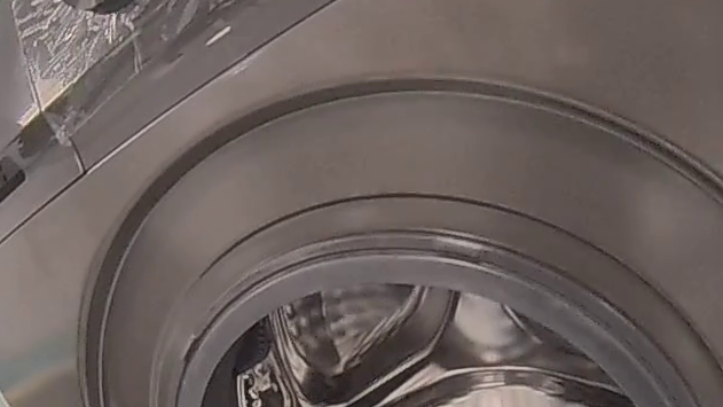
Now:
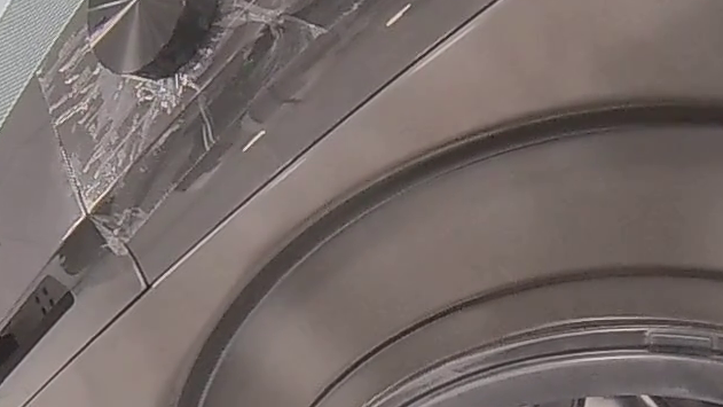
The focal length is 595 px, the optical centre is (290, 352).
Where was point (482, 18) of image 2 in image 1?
[338, 2]
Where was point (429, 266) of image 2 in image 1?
[290, 176]
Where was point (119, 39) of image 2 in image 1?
out of view
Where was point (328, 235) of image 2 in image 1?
[220, 145]
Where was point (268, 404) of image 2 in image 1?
[173, 267]
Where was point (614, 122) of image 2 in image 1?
[423, 87]
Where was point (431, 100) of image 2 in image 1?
[297, 57]
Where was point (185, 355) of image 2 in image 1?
[109, 227]
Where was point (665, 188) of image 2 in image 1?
[457, 138]
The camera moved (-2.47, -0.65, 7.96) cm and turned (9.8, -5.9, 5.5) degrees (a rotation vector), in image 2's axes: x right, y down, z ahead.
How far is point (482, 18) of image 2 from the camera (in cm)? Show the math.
Same point in image 1: (338, 2)
Lens distortion: too large to triangulate
Estimated depth ≈ 15.3 cm
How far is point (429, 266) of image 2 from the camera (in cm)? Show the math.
Same point in image 1: (290, 176)
Lens distortion: small
Corrected for the turn = (290, 176) rotated by (-9.8, 5.9, -5.5) degrees = (339, 280)
Shift in x = 339 - 429 = -90 px
Pixels from centre = 339 - 290 = 49 px
Depth = (focal length * move right - pixels from centre * move ahead) / shift = (595 * (-2.47) - 49 * 7.96) / (-90) = (-1469.65 - 390.04) / (-90) = -1859.69 / (-90) = 20.7 cm
